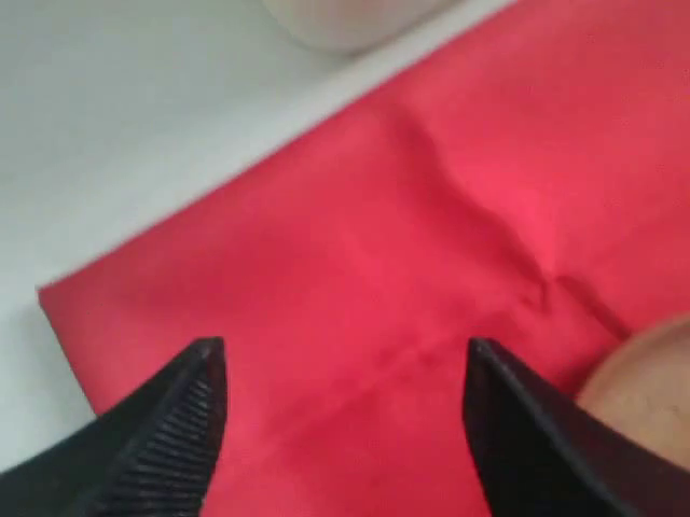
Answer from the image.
- camera to the spot at pixel (585, 223) distance pls
- 245 mm
- How far is the spot at pixel (210, 44) from me, looking through this camera?
- 295 mm
- The spot at pixel (170, 471) is how far from the camera?
- 86 mm
